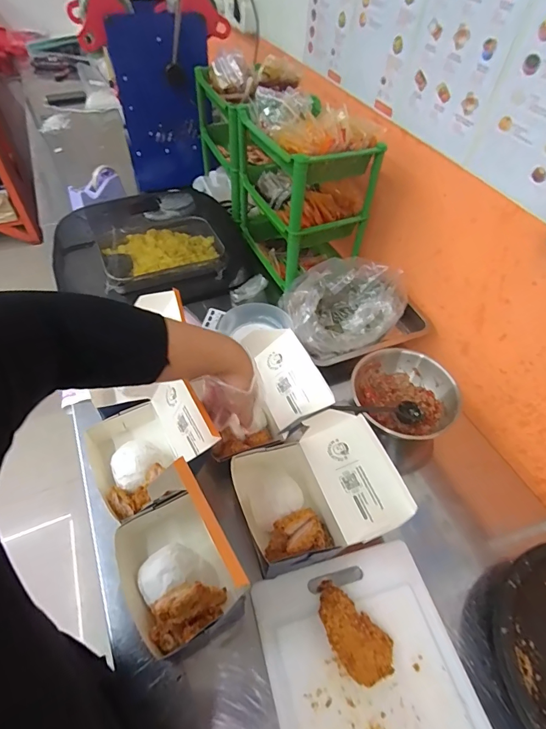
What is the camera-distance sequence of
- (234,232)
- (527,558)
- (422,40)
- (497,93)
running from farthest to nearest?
(234,232)
(422,40)
(497,93)
(527,558)

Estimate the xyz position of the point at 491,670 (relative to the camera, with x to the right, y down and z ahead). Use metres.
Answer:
(0.288, 0.405, 0.524)

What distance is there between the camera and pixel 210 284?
1.028 meters

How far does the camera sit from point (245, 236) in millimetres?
1052

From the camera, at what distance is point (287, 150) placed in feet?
2.421

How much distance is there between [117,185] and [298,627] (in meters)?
1.279

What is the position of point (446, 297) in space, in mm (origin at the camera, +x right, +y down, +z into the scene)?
(369, -143, 844)

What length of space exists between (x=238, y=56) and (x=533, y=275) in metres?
0.843

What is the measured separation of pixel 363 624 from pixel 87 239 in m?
1.075

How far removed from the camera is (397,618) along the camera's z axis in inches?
21.68

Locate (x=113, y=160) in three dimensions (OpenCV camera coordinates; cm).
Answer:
(-64.6, -82.4, 160.5)

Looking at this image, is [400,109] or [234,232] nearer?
[400,109]

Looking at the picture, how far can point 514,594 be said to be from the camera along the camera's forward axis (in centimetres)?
52.3

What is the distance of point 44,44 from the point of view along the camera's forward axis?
2.039m

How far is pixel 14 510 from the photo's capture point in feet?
2.308

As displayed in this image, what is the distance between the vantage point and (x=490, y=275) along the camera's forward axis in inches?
27.99

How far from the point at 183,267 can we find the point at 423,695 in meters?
0.899

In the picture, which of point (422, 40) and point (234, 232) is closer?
point (422, 40)

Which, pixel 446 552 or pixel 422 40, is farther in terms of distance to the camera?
pixel 446 552

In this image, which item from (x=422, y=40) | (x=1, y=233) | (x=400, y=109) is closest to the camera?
(x=422, y=40)

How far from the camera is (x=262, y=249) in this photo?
1002 millimetres

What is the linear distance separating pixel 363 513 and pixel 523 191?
56.2 cm

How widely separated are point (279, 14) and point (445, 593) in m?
1.820
